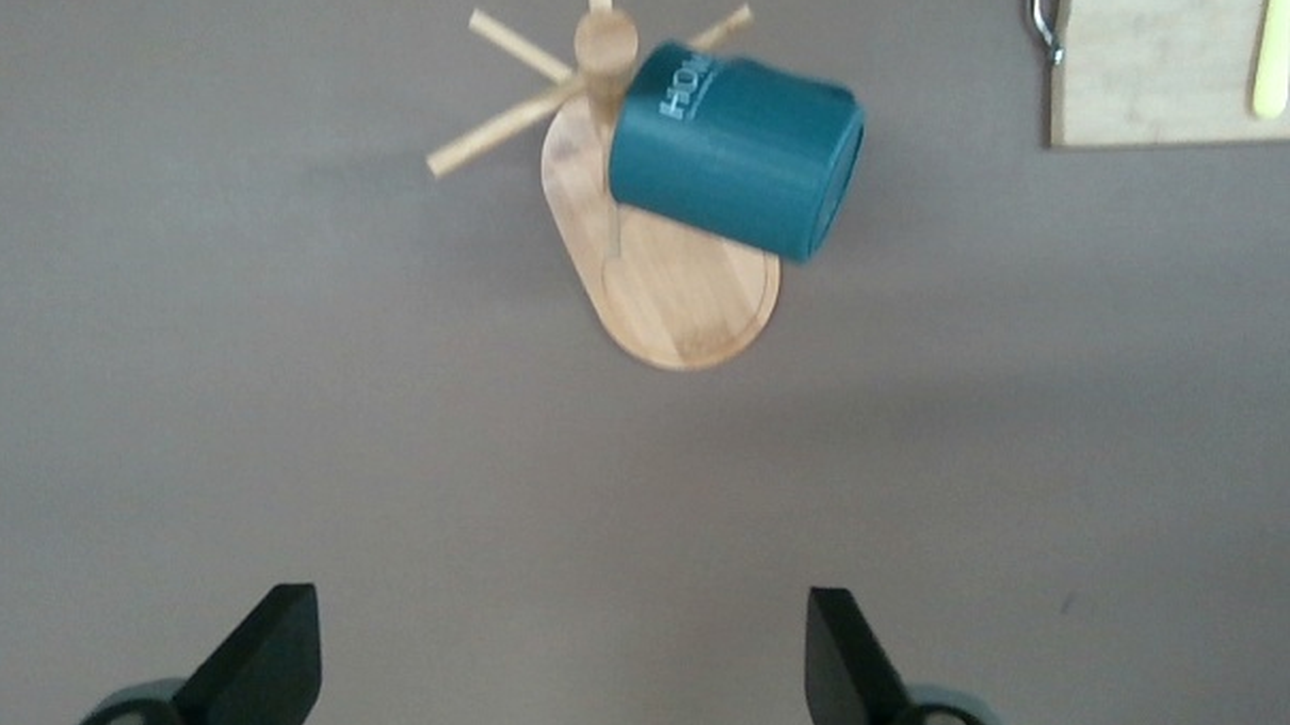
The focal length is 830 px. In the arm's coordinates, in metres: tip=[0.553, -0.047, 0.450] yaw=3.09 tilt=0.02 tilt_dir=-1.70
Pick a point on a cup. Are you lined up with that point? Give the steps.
Cup: pixel (734, 148)
Spot straight below the gripper: (600, 364)
Gap right in the image ≈ 0.065 m
Gap up in the image ≈ 0.123 m
Image right, in the arm's axes = (cos(yaw), sin(yaw)) = (cos(3.09), sin(3.09)) = (-0.999, 0.052)
Image up, in the arm's axes = (-sin(yaw), cos(yaw)) = (-0.052, -0.999)
Move = gap right × image right + gap up × image up = 0.065 × (-0.999, 0.052) + 0.123 × (-0.052, -0.999) = (-0.071, -0.119) m
Target = tip + move = (0.553, -0.047) + (-0.071, -0.119) = (0.482, -0.166) m
Distance to move = √((-0.071)² + (-0.119)²) = 0.139 m
Lined up (within 0.02 m)? 0.139 ≥ 0.02, so no
